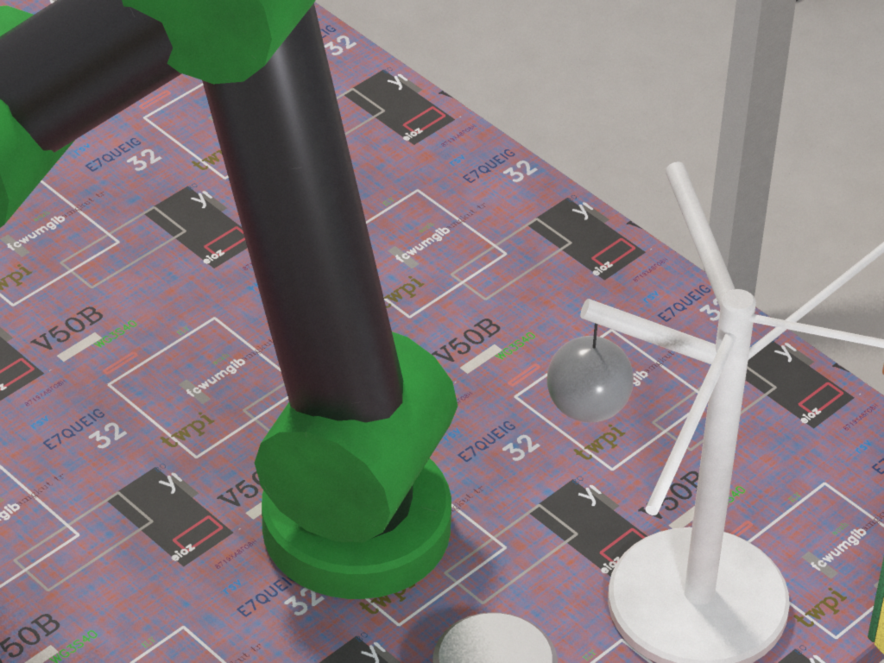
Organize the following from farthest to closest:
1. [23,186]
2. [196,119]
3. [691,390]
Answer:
[196,119], [691,390], [23,186]

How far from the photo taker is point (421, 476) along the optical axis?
2.12m

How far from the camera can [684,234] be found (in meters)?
3.70

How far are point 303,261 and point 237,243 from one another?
43.7cm

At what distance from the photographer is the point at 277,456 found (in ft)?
6.64

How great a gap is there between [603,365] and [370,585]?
275mm

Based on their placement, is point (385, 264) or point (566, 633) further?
point (385, 264)

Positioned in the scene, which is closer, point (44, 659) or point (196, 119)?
point (44, 659)

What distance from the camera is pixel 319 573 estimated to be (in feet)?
6.79

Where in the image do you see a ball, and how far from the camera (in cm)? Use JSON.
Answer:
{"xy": [590, 379], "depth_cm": 190.7}

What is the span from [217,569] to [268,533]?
0.05 m

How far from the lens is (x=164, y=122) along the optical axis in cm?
244.3

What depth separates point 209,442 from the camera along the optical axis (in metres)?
2.19

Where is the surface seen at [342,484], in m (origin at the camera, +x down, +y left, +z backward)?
(0.104, 0.068, -2.014)

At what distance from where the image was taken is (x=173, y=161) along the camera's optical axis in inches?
94.85

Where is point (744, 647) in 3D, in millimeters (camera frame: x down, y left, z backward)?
(219, -209, -2048)

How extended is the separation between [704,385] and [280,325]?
295mm

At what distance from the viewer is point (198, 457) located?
2.18 m
